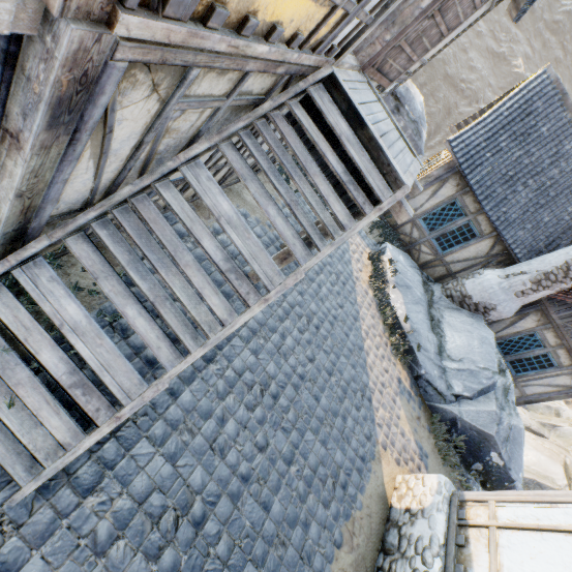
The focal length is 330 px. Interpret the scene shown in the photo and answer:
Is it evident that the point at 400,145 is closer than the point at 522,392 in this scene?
Yes

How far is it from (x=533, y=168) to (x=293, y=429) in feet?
36.0

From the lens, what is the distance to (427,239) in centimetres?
1209

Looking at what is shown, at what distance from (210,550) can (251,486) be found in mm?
852

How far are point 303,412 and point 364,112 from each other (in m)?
4.68

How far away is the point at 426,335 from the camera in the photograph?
9905 millimetres

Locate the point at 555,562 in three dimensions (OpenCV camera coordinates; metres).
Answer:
(3.47, 3.56, 4.54)

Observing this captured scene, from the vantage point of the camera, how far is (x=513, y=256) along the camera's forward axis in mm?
10923

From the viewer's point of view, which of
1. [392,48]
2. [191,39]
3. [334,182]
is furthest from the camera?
[392,48]

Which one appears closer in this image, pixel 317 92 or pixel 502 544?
pixel 317 92

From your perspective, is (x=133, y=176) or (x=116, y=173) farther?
(x=133, y=176)

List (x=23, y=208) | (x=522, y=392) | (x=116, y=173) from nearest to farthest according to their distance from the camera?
(x=23, y=208) → (x=116, y=173) → (x=522, y=392)

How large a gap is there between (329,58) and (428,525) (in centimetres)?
709

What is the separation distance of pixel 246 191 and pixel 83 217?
14.5 ft

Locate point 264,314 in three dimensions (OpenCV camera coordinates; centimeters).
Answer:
(-40, 52, 594)

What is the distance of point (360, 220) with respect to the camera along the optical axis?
12.9ft

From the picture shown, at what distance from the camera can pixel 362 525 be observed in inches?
223

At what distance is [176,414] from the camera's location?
409cm

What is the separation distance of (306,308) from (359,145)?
12.0 feet

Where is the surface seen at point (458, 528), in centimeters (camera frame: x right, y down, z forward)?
(276, 389, 557)

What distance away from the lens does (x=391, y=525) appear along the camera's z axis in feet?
19.7

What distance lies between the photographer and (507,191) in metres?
10.6

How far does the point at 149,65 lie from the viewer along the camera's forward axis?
194 centimetres
